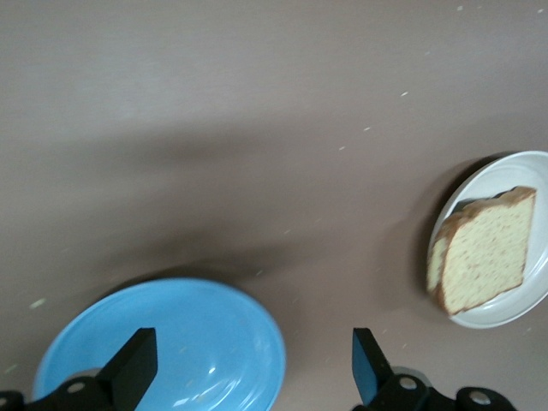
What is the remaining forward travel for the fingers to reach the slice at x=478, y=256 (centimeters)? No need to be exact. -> 16 centimeters
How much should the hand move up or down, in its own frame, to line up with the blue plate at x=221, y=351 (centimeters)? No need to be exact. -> down 8 centimeters
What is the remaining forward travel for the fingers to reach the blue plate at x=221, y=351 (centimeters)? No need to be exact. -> 14 centimeters
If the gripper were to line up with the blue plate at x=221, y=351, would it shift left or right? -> left
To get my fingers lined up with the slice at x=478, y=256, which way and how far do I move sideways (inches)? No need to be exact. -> right 8 inches
